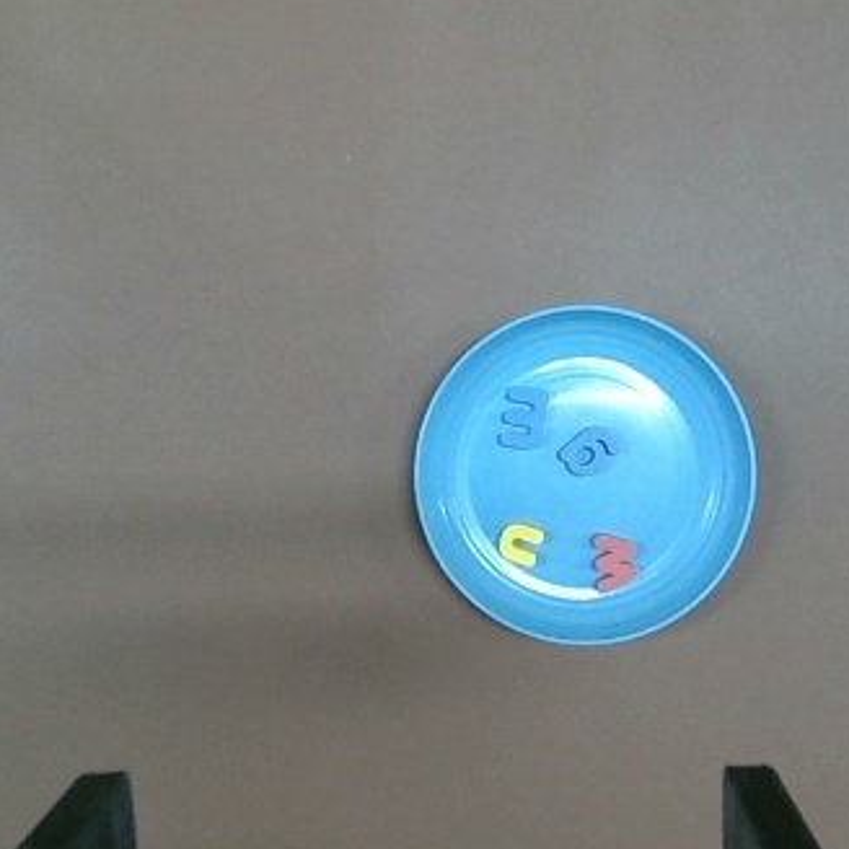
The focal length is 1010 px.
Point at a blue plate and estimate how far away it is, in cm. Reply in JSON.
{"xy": [586, 454], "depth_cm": 59.6}
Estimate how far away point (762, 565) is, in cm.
60.0
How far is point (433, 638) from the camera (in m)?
0.611
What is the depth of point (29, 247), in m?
0.612
